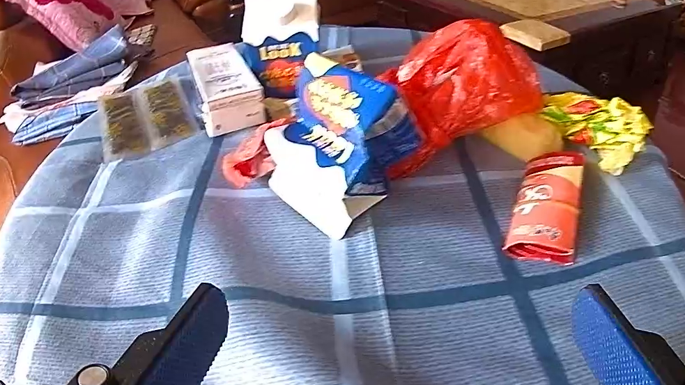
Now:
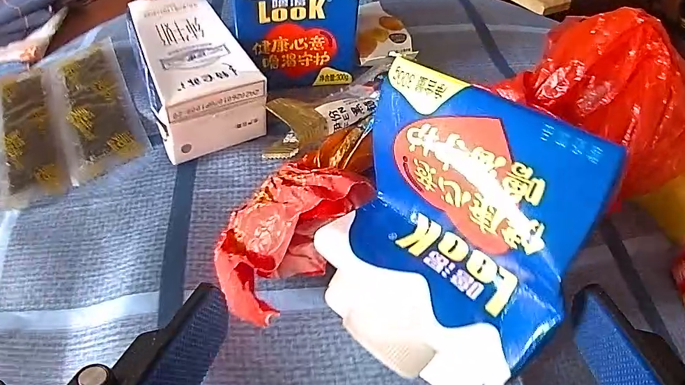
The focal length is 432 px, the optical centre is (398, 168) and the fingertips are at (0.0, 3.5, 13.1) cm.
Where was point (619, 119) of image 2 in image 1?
[449, 89]
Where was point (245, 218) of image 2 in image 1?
[240, 148]
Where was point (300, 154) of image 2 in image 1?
[273, 122]
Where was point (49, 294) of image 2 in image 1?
[132, 196]
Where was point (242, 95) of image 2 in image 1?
[250, 97]
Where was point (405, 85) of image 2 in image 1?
[310, 65]
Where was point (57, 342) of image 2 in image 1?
[132, 215]
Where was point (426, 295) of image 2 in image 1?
[314, 154]
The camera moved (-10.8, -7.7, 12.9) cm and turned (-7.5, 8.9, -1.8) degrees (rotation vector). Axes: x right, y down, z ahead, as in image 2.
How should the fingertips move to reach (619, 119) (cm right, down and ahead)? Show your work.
In image 1: (449, 89)
Lens distortion: too large to triangulate
Depth by eye ~ 17.2 cm
Right of the camera ~ 9.7 cm
Down from the camera ~ -2.2 cm
Offset = (right, down, depth) - fingertips = (9.7, -2.2, 17.2) - (0.0, 3.5, 13.1) = (9.7, -5.7, 4.1) cm
Between the fingers? no
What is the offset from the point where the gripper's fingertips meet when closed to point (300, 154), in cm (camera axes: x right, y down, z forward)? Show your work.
In image 1: (273, 122)
Lens distortion: too large to triangulate
Depth by eye ~ 18.0 cm
Right of the camera = (x - centre x) * depth / focal length = (300 - 398) * 18.0 / 432 = -4.1 cm
Down from the camera = (y - centre y) * depth / focal length = (154 - 168) * 18.0 / 432 = -0.6 cm
Offset = (right, down, depth) - fingertips = (-4.1, -0.6, 18.0) - (0.0, 3.5, 13.1) = (-4.1, -4.1, 4.9) cm
Between the fingers? no
